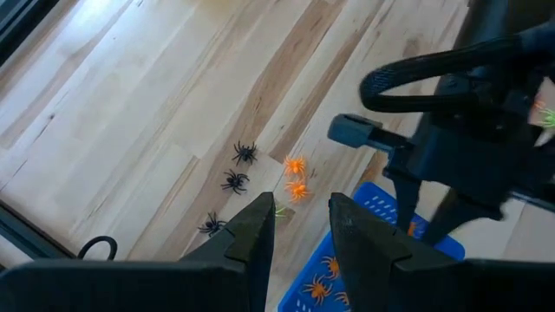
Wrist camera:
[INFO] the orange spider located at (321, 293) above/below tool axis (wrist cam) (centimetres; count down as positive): +18.7
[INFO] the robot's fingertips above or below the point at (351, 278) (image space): above
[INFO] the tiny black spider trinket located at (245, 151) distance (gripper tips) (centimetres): 24.5
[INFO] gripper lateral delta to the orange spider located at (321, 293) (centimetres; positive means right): +3.5
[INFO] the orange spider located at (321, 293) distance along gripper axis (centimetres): 13.9
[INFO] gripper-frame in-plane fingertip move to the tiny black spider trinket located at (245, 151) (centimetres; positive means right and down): [-5.2, +5.5]
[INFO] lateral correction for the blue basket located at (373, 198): right
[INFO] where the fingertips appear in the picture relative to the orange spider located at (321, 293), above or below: above
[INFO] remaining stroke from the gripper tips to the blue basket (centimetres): 15.1
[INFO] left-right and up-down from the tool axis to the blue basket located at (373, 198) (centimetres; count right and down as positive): [+8.2, +7.7]
